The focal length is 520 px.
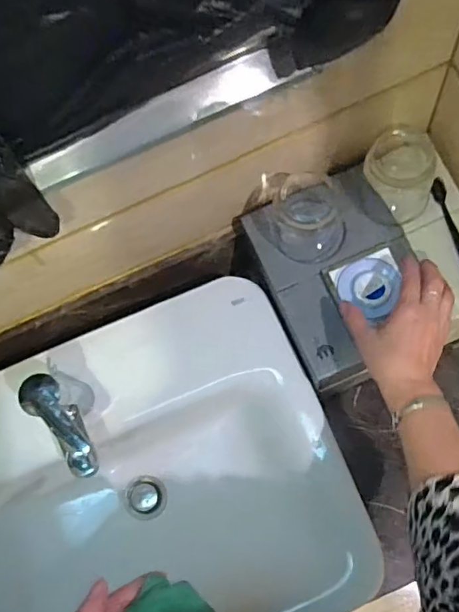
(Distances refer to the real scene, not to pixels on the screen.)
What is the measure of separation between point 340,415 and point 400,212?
27.1 centimetres

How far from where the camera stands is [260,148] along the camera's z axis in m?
0.632

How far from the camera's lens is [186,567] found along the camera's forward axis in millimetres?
673

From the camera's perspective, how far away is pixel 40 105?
45.2cm

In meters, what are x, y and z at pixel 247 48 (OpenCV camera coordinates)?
(0.018, -0.201, 0.489)

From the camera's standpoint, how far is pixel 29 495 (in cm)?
67.5

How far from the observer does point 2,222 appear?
0.489m

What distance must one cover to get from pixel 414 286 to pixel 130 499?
0.480 m

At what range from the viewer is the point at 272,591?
605 mm

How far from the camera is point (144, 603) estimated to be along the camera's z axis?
15.08 inches

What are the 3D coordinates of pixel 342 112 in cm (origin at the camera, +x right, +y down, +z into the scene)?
(12.6, -20.0, 62.5)

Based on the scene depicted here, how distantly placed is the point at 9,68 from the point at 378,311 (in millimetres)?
407

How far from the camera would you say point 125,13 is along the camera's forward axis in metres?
0.427

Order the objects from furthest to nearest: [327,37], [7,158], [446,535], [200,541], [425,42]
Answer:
[200,541]
[425,42]
[7,158]
[327,37]
[446,535]

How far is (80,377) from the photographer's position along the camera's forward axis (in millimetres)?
660

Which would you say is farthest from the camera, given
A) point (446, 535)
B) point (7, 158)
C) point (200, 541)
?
point (200, 541)

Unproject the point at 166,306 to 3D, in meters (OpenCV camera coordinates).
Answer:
(-0.078, 0.008, 0.691)

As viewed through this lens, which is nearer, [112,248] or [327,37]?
[327,37]

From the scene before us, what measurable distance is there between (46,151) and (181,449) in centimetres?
41.4

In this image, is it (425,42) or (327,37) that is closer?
(327,37)

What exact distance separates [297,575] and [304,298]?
34.7 cm

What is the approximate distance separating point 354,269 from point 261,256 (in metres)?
0.112

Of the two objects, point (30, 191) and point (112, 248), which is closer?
point (30, 191)
